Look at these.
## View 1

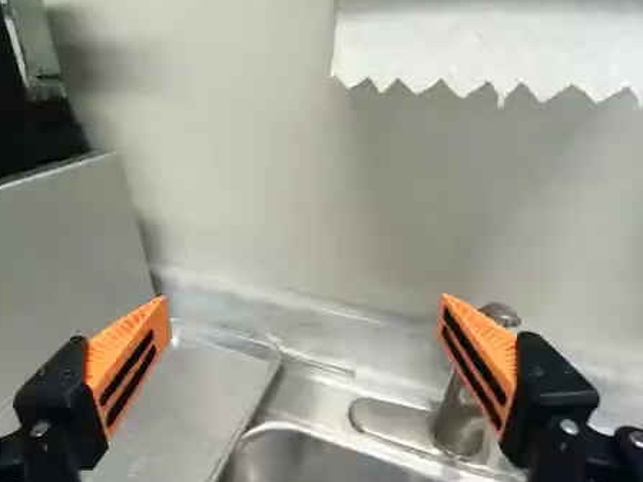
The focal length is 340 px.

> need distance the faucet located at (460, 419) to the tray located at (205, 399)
33.4 centimeters
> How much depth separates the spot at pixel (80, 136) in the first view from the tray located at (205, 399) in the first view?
6.5 centimeters
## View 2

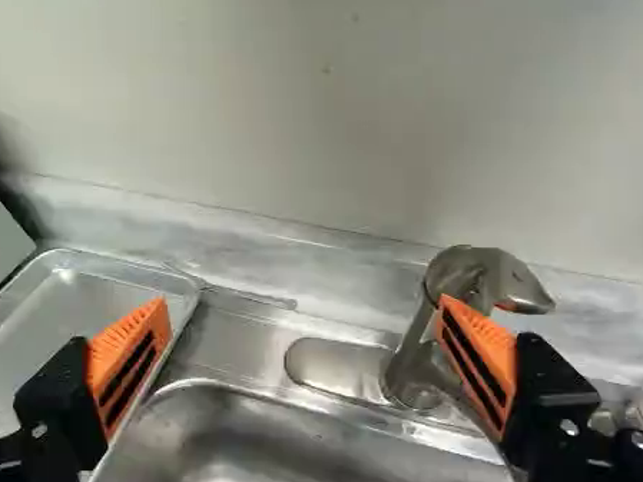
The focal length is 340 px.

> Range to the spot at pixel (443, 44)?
22.9 centimeters
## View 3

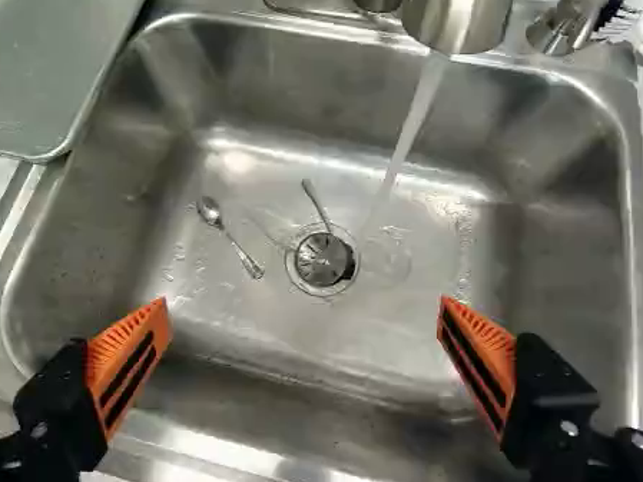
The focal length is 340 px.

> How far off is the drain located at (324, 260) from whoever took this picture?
52.5 centimeters
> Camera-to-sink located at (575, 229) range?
38.3 centimeters
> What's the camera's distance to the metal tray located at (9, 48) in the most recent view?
35.5 centimeters
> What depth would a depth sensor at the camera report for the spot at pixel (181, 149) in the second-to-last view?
33.8 centimeters
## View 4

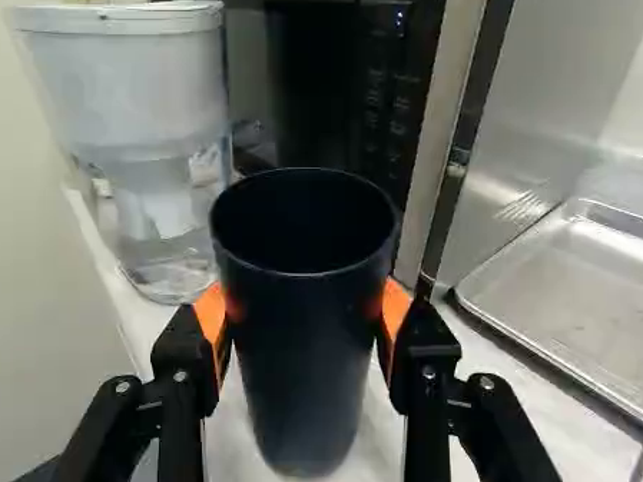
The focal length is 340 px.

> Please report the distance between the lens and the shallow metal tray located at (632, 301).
37.7 centimeters
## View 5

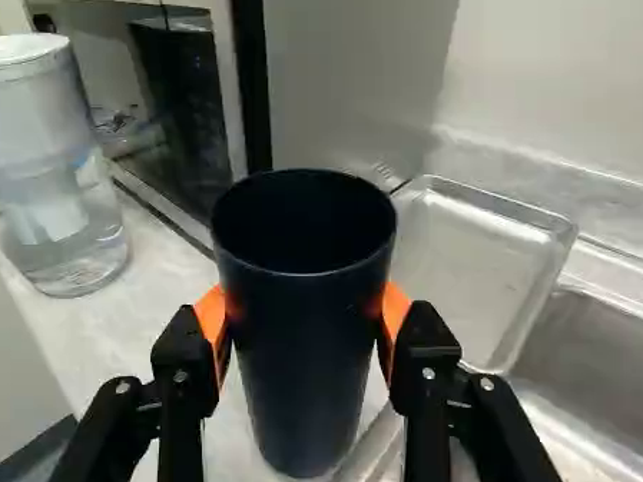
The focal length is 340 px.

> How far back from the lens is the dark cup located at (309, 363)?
13.3 centimeters
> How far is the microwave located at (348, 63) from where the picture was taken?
32.1 centimeters
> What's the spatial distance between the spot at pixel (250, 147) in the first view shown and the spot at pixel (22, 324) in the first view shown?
33.8 centimeters
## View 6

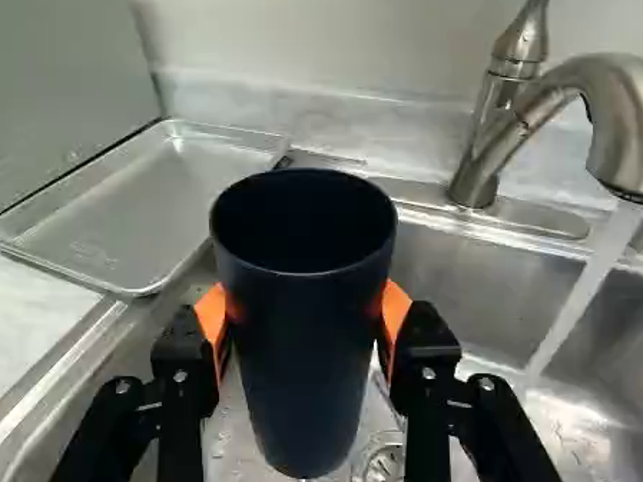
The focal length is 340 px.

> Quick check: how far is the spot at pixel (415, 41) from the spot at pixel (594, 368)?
45.0 centimeters
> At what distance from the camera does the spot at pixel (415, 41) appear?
42.5 centimeters
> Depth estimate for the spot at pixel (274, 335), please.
12.5 centimeters
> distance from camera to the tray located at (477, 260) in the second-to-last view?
46.9 centimeters
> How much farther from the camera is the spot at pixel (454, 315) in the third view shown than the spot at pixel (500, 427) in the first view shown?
3.5 centimeters
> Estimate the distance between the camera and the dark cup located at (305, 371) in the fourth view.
13.6 centimeters
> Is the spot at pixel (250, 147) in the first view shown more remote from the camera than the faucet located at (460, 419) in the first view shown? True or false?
True
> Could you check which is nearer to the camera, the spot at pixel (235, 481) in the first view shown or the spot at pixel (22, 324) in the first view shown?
The spot at pixel (22, 324) in the first view shown
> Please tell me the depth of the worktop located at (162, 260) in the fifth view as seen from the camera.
43.7 centimeters
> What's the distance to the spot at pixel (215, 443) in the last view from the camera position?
40.6 centimeters
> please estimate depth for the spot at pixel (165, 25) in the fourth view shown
19.6 centimeters
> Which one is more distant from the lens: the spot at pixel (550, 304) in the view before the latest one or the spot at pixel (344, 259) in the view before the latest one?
The spot at pixel (550, 304) in the view before the latest one
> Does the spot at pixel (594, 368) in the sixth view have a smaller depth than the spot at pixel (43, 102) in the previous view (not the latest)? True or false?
False
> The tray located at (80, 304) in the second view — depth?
40.8 centimeters
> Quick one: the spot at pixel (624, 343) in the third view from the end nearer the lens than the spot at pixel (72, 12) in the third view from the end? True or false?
False
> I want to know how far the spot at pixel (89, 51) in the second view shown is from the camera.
28.0 centimeters
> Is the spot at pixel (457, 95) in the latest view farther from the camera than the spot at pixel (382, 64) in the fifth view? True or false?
True
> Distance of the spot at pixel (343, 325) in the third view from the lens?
50.0 centimeters
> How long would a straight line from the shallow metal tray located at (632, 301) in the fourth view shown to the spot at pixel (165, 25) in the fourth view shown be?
50.1 centimeters
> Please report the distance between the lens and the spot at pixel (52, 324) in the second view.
38.9 centimeters
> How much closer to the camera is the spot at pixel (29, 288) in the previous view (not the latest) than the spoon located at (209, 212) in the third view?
12.8 centimeters
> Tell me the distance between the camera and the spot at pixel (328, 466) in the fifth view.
19.5 centimeters
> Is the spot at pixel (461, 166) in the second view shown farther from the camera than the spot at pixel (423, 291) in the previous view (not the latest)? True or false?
False
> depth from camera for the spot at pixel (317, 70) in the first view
39.4 centimeters
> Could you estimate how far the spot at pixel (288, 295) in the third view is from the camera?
51.0 centimeters
